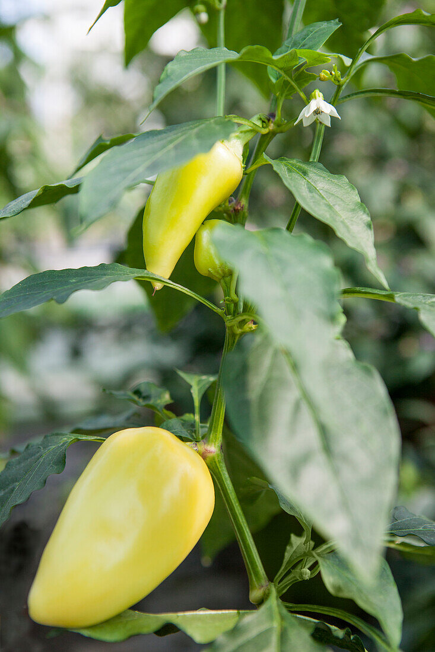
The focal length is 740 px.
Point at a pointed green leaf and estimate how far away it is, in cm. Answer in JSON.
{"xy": [310, 393], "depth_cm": 27.3}
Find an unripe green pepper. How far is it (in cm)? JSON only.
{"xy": [122, 529], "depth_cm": 32.2}
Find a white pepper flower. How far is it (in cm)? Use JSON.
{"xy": [317, 111], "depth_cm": 40.0}
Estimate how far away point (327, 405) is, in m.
0.275
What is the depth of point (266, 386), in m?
0.293
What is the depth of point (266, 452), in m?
0.273
